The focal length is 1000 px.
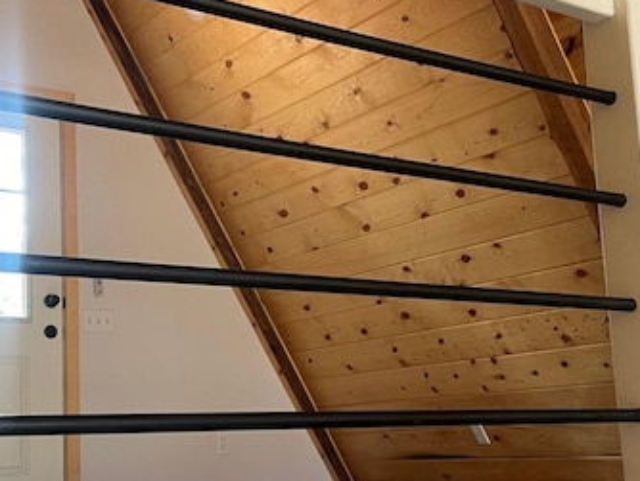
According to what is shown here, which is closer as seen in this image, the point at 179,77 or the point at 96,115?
the point at 96,115

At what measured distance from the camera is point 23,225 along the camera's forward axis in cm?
404

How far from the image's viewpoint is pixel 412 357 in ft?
11.4

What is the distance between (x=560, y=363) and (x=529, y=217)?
53cm

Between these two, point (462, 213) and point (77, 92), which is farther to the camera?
point (77, 92)

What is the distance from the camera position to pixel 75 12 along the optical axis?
4294mm

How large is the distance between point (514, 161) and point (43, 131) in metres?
2.21

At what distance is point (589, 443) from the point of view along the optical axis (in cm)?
308

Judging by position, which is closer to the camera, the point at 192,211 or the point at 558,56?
the point at 558,56

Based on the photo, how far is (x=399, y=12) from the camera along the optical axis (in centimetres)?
271

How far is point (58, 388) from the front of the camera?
155 inches

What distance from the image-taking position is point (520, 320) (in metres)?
3.01

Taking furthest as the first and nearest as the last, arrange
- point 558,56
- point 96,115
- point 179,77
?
1. point 179,77
2. point 558,56
3. point 96,115

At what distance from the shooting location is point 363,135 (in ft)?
10.0

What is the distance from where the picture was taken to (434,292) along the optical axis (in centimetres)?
99

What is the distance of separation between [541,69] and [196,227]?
88.7 inches

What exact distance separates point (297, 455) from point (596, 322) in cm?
195

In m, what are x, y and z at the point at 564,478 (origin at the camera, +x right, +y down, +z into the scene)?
(0.81, 0.79, 3.29)

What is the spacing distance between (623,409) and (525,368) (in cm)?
208

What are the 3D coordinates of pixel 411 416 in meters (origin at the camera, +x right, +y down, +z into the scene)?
(0.09, 0.17, 0.95)

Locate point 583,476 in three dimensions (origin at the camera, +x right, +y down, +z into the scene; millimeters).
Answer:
(856, 766, 3212)

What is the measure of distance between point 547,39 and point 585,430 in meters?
1.29

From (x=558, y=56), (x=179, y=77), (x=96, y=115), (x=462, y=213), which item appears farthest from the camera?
(x=179, y=77)
